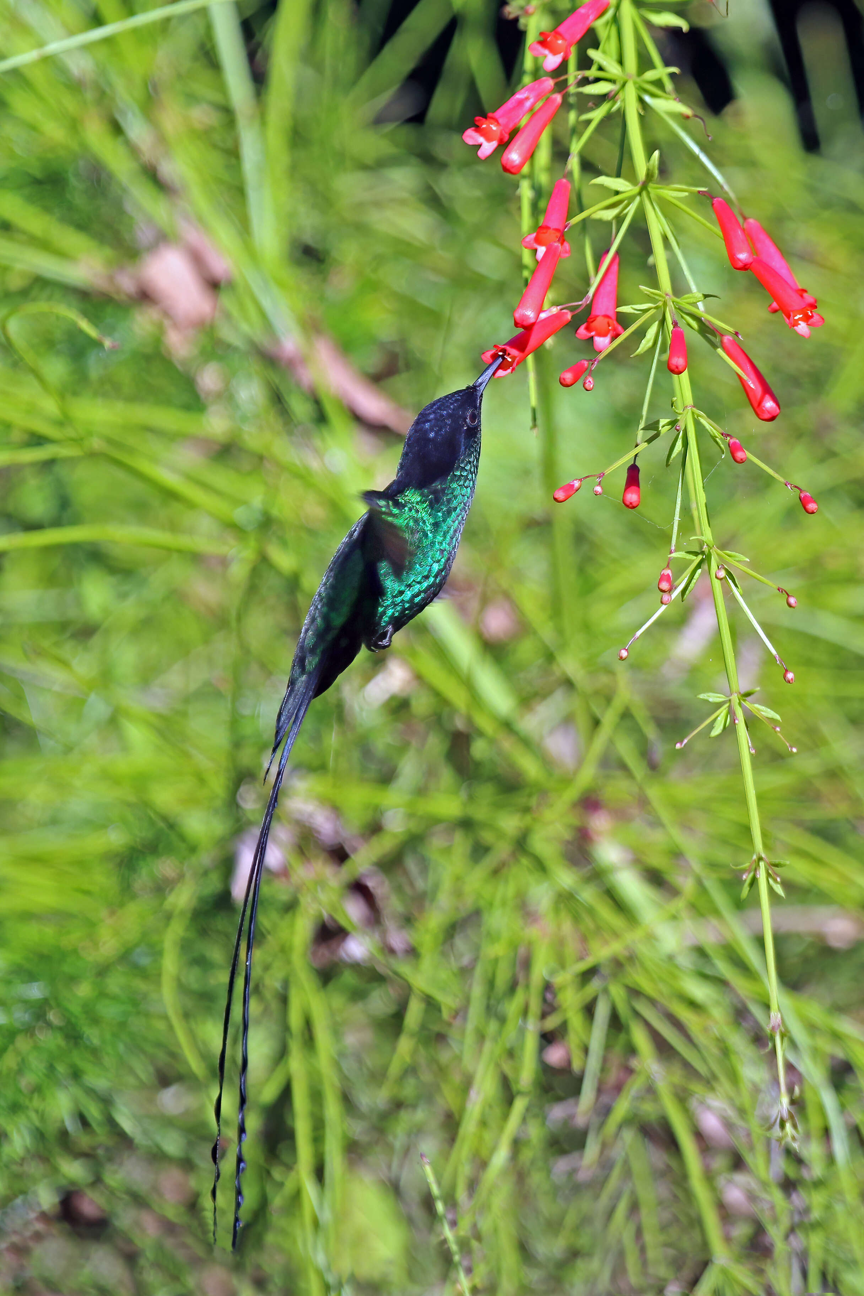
The distance from the camera to the hummingbird at pixel (354, 622) is 324 mm.
